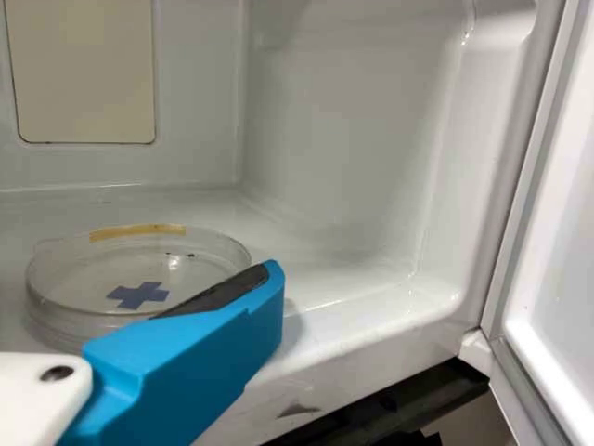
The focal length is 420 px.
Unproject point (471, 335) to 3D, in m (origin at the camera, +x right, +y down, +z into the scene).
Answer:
(0.084, 0.054, 0.201)

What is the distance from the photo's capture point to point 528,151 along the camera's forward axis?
0.560 feet

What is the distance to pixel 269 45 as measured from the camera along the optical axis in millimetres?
307

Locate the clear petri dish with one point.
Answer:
[79, 269]

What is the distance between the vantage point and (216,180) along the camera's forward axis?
0.360 m

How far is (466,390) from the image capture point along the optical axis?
0.657ft

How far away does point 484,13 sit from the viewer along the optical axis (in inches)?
6.96

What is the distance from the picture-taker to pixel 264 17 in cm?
30.6

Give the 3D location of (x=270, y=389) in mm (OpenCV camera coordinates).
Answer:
(-9, 57, 144)

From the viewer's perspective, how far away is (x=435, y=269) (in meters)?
0.208

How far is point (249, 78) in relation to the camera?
0.333 m
